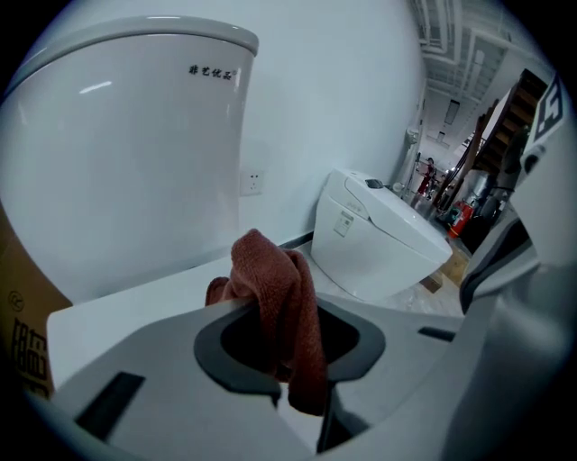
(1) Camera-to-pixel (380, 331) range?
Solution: ~46 mm
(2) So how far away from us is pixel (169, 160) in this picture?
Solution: ~102 mm
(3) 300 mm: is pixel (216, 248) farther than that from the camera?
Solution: No
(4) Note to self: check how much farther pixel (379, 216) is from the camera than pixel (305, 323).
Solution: ~365 mm
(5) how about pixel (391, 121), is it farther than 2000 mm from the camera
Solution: No
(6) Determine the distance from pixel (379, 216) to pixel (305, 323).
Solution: ~492 mm
